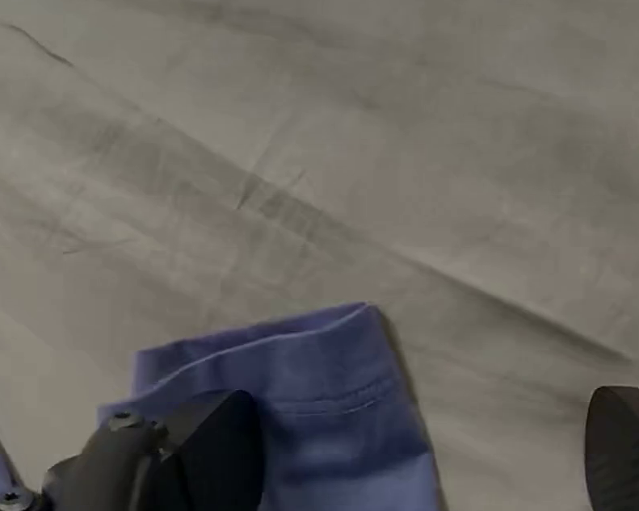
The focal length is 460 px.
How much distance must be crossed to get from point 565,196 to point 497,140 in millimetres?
22

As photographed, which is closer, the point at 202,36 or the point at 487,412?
the point at 487,412

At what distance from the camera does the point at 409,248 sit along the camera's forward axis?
0.10 meters

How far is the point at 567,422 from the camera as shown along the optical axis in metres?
0.09

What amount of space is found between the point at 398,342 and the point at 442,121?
5.4cm

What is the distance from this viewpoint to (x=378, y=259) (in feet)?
0.34

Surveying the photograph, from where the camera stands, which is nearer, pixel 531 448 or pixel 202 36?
pixel 531 448

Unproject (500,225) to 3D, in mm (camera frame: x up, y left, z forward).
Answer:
(6, -41, 100)

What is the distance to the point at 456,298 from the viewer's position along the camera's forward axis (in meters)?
0.10

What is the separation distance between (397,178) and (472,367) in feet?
0.16

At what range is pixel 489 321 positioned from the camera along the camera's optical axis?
0.322ft

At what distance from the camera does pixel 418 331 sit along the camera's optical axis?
10.1cm

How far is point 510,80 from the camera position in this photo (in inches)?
4.00

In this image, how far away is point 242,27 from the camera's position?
0.397ft

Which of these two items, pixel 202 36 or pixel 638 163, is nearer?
pixel 638 163

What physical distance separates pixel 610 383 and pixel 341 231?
2.91 inches

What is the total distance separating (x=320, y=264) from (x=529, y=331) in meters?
0.05

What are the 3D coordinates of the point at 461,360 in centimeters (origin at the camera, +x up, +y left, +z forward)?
(-2.4, -3.1, 9.9)

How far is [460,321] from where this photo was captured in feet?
0.33

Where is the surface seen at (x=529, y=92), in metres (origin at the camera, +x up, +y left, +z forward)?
(0.040, -0.051, 0.100)
